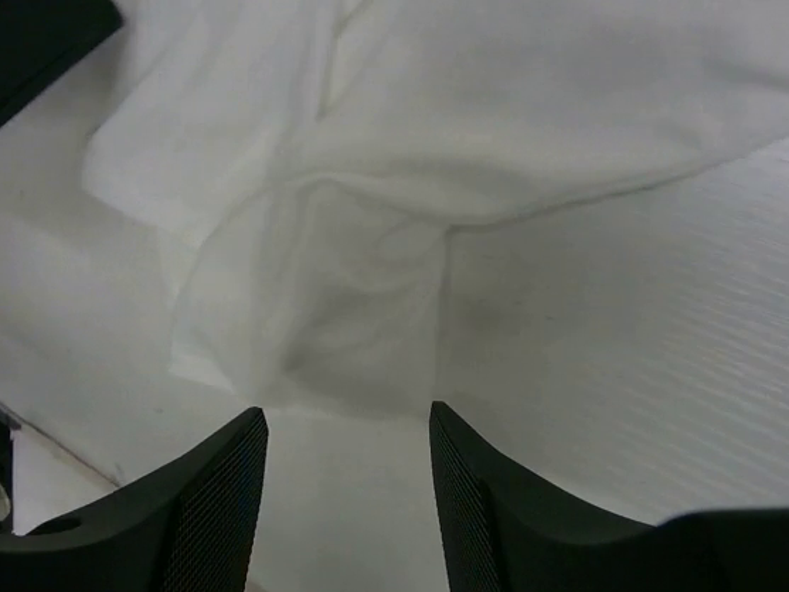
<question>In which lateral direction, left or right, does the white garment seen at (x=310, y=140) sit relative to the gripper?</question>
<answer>left</answer>
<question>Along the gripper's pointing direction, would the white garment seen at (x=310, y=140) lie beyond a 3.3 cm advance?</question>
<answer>yes</answer>
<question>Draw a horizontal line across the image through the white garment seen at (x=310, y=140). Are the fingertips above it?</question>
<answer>no</answer>
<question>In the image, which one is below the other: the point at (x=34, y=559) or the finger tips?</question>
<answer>the point at (x=34, y=559)</answer>
